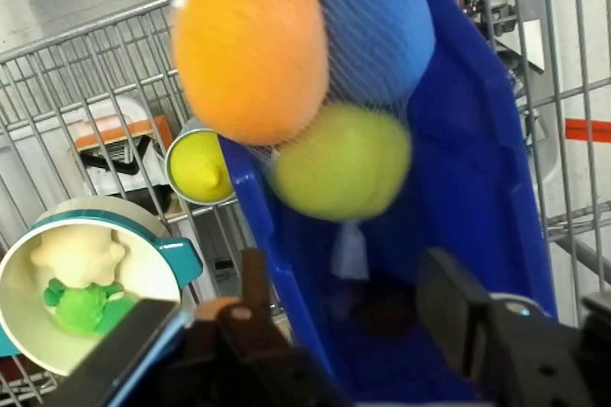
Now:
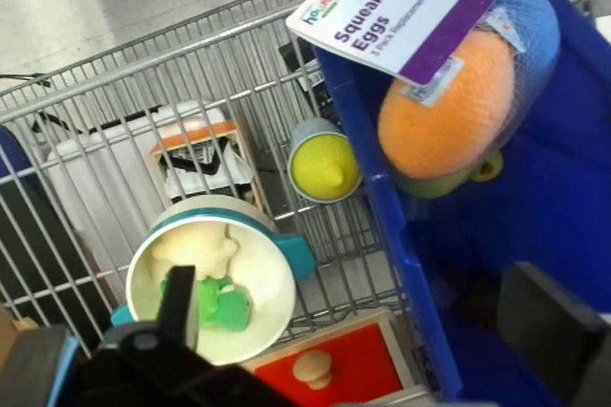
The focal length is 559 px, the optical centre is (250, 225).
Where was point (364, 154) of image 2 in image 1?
[228, 150]
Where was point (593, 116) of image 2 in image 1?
[471, 114]
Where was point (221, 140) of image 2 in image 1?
[143, 139]
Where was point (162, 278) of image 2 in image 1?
[46, 285]
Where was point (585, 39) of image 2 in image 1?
[460, 32]
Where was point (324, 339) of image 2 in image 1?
hidden
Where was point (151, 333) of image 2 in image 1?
on the gripper
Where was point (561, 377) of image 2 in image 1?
on the gripper
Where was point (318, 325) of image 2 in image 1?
hidden
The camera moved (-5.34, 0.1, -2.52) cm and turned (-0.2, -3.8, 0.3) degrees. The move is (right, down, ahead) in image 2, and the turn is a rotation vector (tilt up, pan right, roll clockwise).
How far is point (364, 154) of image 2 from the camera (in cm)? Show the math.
Same point in image 1: (228, 150)
Lens distortion: small
With the camera's turn undone = (228, 150) rotated by (0.2, 3.8, -0.3) degrees = (265, 148)
Shift in x = 265 - 364 = -99 px
Pixels from centre = 265 - 250 = 15 px
Depth = (focal length * move right - pixels from centre * move ahead) / shift = (559 * (-5.34) - 15 * (-2.52)) / (-99) = (-2985.06 - (-37.8)) / (-99) = -2947.26 / (-99) = 29.8 cm
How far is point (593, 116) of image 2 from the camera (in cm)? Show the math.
Same point in image 1: (471, 114)
Lens distortion: small
With the camera's turn undone = (471, 114) rotated by (0.2, 3.8, -0.3) degrees = (515, 107)
Shift in x = 515 - 593 = -78 px
Pixels from centre = 515 - 250 = 265 px
Depth = (focal length * move right - pixels from centre * move ahead) / shift = (559 * (-5.34) - 265 * (-2.52)) / (-78) = (-2985.06 - (-667.8)) / (-78) = -2317.26 / (-78) = 29.7 cm
